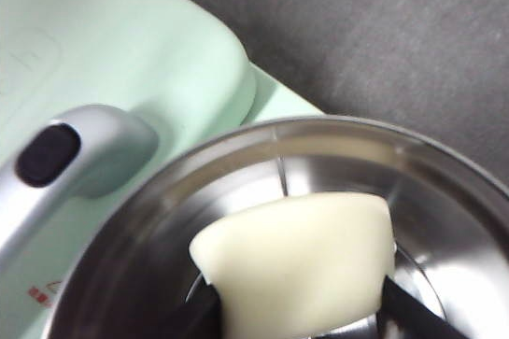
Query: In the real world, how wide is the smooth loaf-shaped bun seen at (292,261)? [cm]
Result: ~5.1 cm
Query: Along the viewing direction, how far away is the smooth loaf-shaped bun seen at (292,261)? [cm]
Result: ~10.8 cm
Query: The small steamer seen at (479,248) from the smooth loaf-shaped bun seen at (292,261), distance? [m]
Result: ~0.057 m
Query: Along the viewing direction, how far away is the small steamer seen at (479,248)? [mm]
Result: ~124 mm
